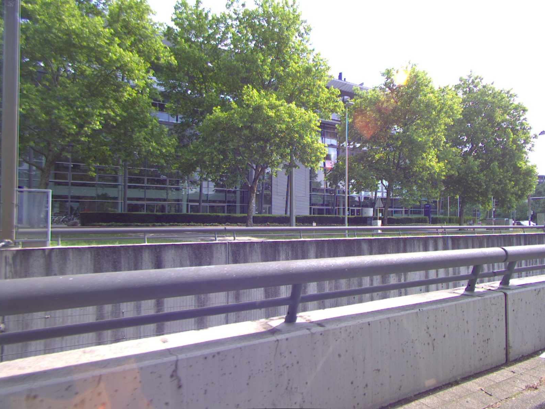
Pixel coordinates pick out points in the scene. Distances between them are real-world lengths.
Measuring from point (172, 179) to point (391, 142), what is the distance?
2740 cm

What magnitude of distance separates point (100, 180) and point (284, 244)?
3553 cm

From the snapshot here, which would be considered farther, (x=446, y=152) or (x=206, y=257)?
(x=446, y=152)

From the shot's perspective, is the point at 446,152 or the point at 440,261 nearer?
the point at 440,261

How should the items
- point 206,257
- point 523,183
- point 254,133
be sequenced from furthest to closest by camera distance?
point 523,183
point 254,133
point 206,257

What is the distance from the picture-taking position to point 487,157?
116 feet

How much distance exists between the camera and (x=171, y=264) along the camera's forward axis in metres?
9.24

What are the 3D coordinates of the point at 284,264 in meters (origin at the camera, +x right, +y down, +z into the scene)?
(0.39, 1.87, 10.81)

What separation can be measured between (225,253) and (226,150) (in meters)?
12.4

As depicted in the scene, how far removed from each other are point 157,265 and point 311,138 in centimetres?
1390

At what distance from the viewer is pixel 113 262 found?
8637 millimetres

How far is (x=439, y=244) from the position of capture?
47.4 feet

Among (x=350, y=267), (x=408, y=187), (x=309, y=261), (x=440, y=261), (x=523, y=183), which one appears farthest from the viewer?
(x=523, y=183)

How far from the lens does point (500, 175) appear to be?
33.1m

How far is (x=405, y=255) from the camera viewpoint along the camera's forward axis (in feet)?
44.2

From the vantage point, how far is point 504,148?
33770 mm

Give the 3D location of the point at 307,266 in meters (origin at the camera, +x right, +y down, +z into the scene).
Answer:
(1.18, 1.99, 11.28)

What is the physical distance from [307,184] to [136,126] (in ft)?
111

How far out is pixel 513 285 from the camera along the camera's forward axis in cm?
1725

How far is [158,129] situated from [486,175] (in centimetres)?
3145

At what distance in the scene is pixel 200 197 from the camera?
170ft

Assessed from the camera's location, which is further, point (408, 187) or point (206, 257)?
point (408, 187)

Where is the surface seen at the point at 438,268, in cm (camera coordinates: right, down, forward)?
(729, 268, 1437)
